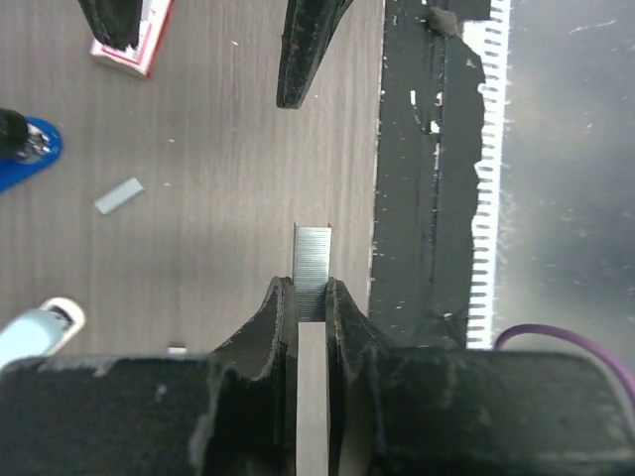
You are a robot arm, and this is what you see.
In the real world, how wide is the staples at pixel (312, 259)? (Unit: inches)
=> 0.5 in
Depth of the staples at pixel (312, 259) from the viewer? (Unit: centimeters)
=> 13.5 cm
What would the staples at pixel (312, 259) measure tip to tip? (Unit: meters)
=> 0.035 m
